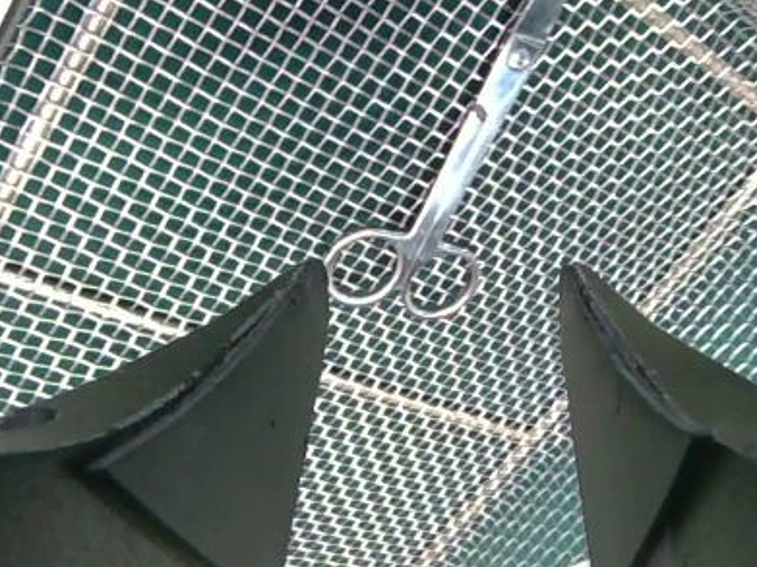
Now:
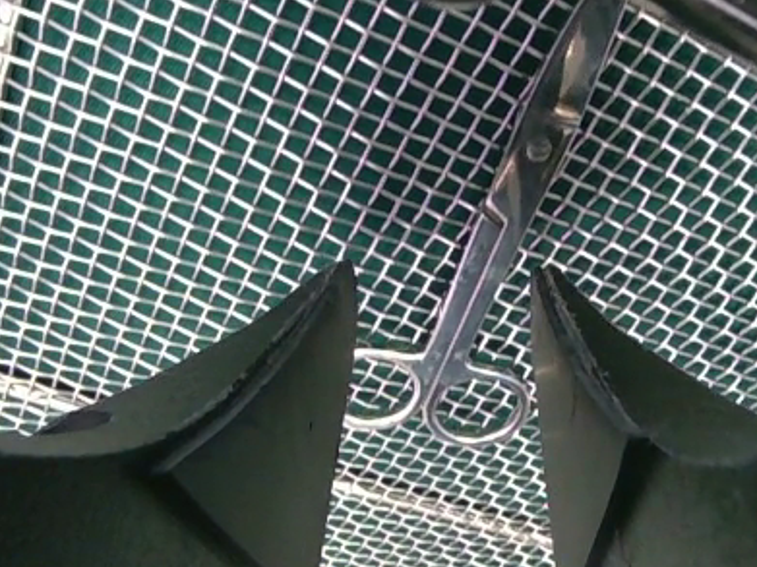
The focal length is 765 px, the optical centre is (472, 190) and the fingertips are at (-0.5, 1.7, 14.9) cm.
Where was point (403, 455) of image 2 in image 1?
[373, 336]
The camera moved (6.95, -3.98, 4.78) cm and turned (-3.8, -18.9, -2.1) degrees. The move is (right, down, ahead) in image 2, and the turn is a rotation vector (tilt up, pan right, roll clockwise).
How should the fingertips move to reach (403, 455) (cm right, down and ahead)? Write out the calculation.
Same point in image 1: (373, 336)
Lens distortion: small
Without the rotation = (373, 336) rotated by (3.8, 18.9, 2.1) degrees = (623, 286)
Disparity in x = 623 − 403 = 220 px
Pixels from centre = 623 − 472 = 151 px
Depth = (focal length × move right − pixels from centre × move ahead) ÷ disparity = (765 × 6.95 − 151 × 4.78) ÷ 220 = (5316.75 − 721.78) ÷ 220 = 4594.97 ÷ 220 = 20.9 cm
Right of the camera = (x − centre x) × depth ÷ focal length = (403 − 472) × 20.9 ÷ 765 = -1.9 cm
Down from the camera = (y − centre y) × depth ÷ focal length = (455 − 190) × 20.9 ÷ 765 = 7.2 cm
Offset = (right, down, depth) − fingertips = (-1.9, 7.2, 20.9) − (-0.5, 1.7, 14.9) = (-1.4, 5.5, 6.0) cm
Is that point where the fingertips would close? no
